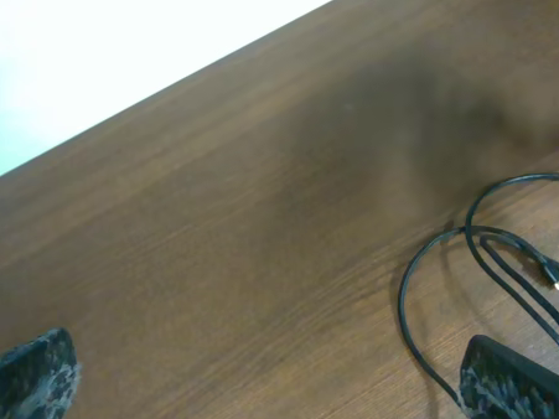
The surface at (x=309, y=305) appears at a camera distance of 41 cm.
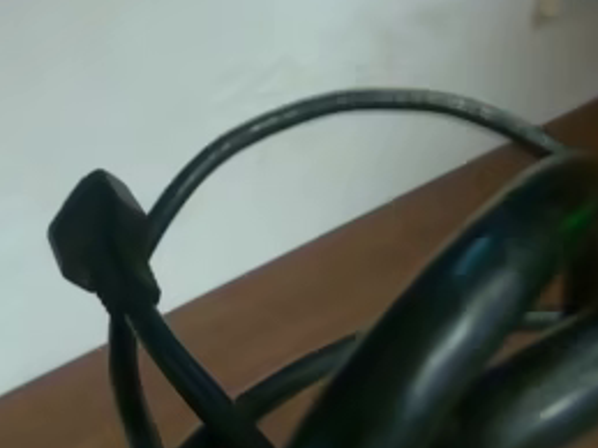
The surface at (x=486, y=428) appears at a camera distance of 6 cm.
